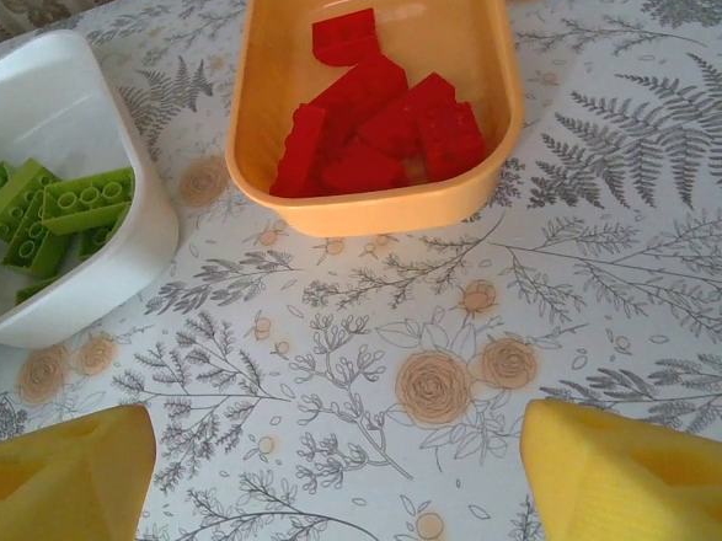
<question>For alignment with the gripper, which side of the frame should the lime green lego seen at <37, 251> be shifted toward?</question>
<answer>right</answer>
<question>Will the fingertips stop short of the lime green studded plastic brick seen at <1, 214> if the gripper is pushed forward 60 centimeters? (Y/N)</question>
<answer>N</answer>
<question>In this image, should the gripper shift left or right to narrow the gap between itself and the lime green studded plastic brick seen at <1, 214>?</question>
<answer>left</answer>
